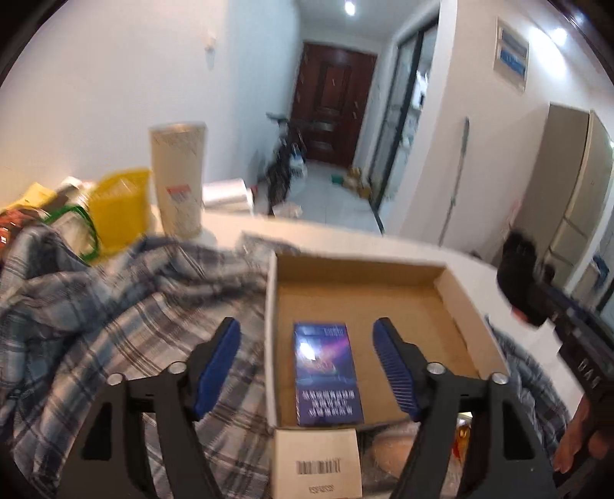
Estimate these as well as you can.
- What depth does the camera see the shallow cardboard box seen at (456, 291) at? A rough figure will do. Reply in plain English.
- Estimated at 26cm.
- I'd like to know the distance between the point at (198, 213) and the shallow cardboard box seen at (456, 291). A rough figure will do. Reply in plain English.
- Looks like 38cm.
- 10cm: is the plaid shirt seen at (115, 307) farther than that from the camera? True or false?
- True
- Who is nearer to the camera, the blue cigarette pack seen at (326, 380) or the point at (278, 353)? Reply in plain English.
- the blue cigarette pack seen at (326, 380)
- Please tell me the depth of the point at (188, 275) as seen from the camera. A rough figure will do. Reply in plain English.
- The depth is 24cm.
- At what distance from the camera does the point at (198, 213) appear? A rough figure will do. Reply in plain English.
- 33cm from the camera.
